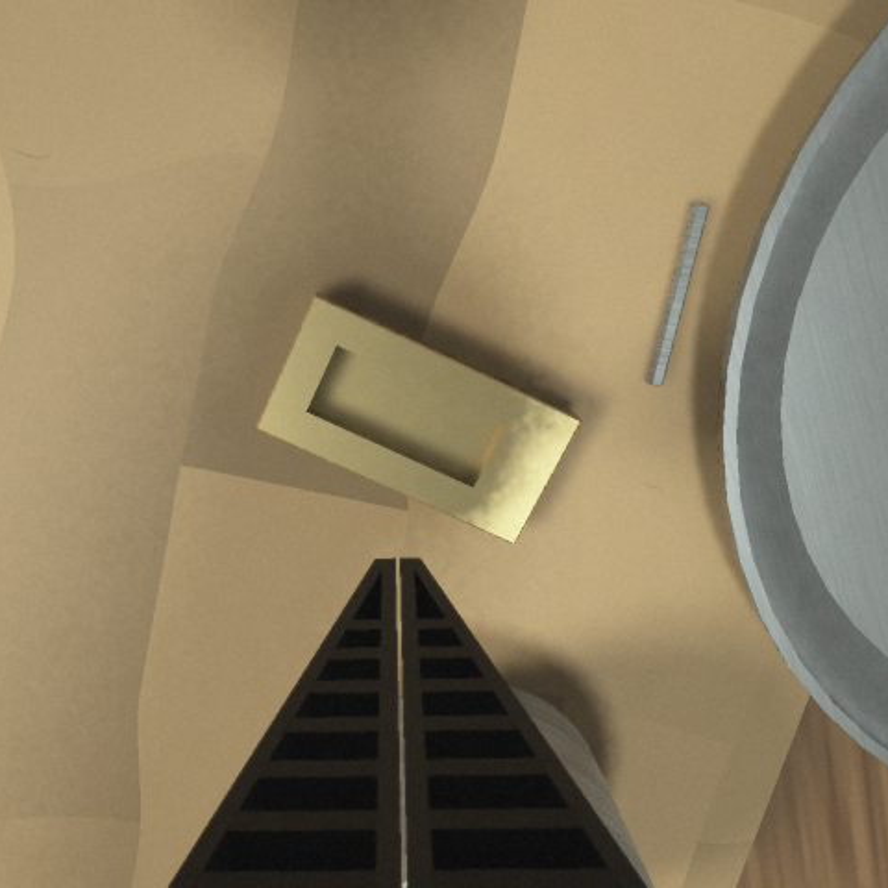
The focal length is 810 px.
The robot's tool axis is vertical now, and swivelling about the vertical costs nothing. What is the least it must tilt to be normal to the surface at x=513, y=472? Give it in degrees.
about 0°
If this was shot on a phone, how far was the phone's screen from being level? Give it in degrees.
about 15°
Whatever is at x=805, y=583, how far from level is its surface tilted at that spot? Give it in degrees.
about 22°
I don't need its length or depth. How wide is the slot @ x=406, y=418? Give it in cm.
about 1.7 centimetres
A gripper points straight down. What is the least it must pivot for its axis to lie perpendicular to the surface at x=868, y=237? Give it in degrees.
about 0°
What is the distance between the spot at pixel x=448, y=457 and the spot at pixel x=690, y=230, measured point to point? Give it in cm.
about 7.7 centimetres
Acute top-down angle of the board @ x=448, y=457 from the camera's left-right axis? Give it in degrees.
about 26°
